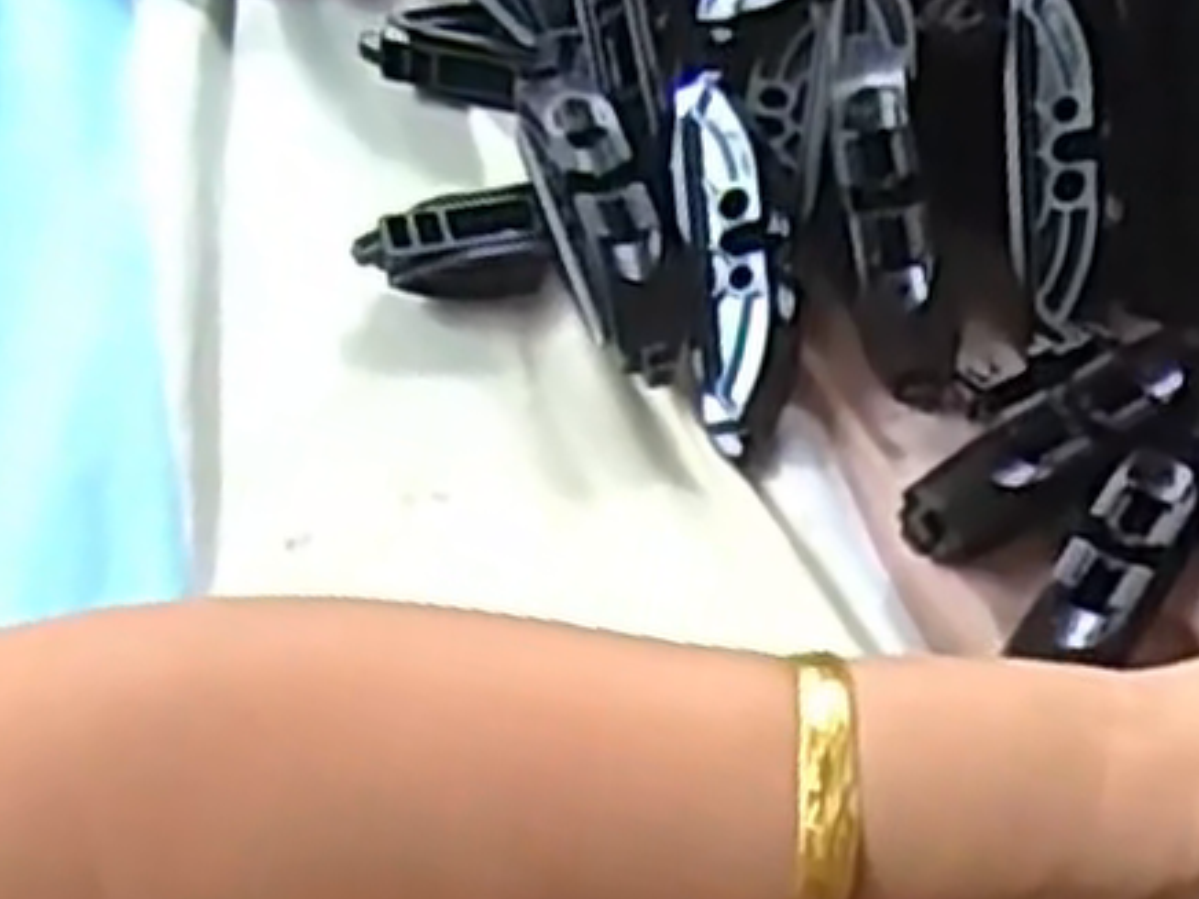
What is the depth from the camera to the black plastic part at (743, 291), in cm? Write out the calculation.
Edges: (709, 70), (748, 463)
Physical span across the line of sight: about 8.1 cm
Span in pixels = sqrt((748 - 709)^2 + (463 - 70)^2) = 395 px
Focal length: about 1890 px
Distance from the camera = focal length * physical span / span in pixels = 1890 * 8.1 / 395 = 38.8 cm
